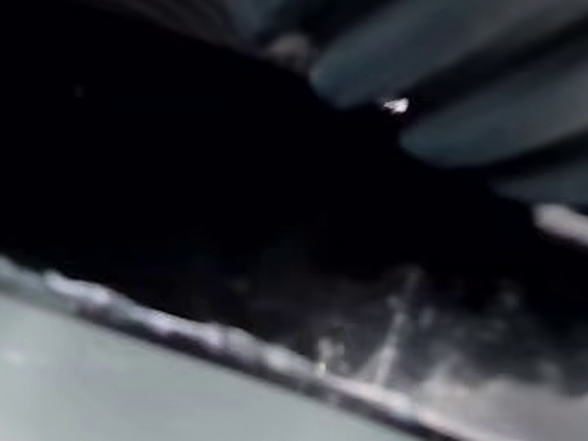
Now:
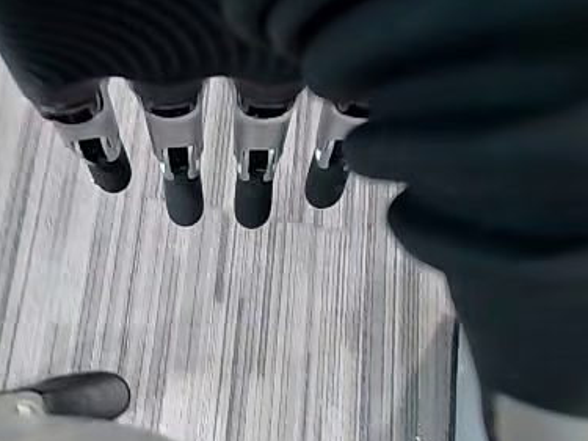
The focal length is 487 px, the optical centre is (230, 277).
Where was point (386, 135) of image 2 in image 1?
on the gripper
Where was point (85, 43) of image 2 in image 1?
on the gripper
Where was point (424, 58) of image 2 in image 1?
on the gripper
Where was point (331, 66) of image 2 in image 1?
on the gripper
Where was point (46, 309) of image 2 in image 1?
out of view
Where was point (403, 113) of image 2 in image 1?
on the gripper
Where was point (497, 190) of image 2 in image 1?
on the gripper
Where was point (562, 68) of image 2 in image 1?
on the gripper
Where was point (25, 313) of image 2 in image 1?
out of view
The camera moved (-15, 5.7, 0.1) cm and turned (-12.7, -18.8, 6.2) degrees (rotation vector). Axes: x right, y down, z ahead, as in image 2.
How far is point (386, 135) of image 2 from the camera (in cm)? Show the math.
In image 1: it moves with the camera, so can't triangulate
Depth by eye ≈ 6.5 cm
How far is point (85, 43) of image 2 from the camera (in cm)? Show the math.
In image 1: it moves with the camera, so can't triangulate
Depth by eye ≈ 8.0 cm
